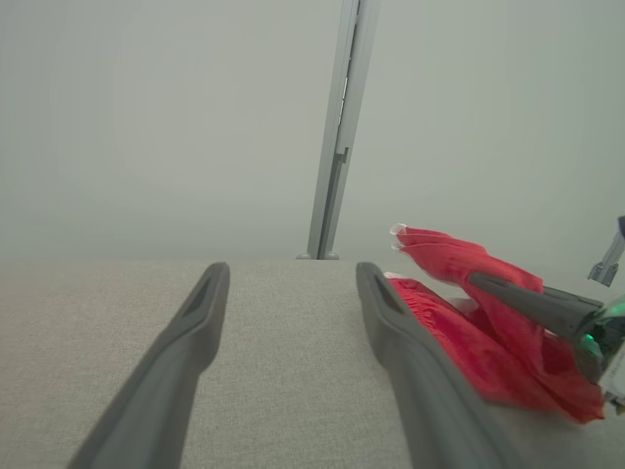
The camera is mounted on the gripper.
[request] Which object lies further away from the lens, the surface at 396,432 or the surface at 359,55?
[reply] The surface at 359,55
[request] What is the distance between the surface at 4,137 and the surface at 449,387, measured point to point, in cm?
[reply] 77.9 cm
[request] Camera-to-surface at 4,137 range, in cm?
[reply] 53.8 cm
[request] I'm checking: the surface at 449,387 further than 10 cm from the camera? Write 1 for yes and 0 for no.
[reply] 0
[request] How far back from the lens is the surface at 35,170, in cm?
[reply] 57.1 cm
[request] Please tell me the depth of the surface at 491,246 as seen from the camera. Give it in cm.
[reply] 92.4 cm
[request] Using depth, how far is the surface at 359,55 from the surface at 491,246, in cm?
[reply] 63.3 cm
